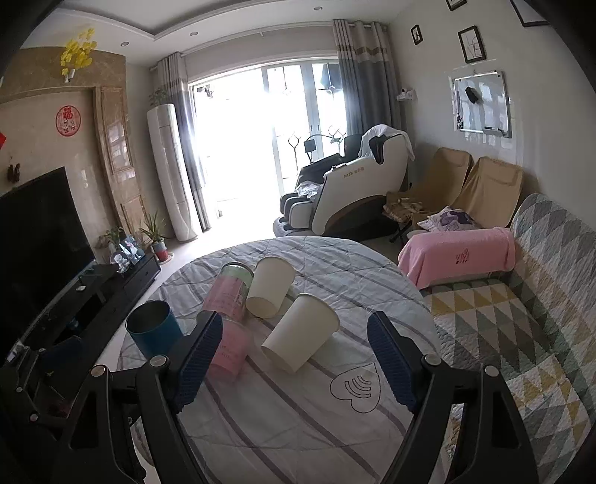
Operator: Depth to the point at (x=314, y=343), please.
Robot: It's roughly 25 centimeters from the lens.
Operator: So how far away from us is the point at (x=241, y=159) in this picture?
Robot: Its depth is about 286 centimeters.
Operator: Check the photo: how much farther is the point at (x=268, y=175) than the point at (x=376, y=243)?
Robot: I'd say 107 centimeters.
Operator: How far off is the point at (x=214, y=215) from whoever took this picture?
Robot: Depth: 296 centimeters.
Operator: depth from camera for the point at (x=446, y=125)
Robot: 138 centimeters or so.
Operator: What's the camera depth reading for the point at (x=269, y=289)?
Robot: Its depth is about 34 centimeters.
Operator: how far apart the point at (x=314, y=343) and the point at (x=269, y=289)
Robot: The distance is about 12 centimeters.
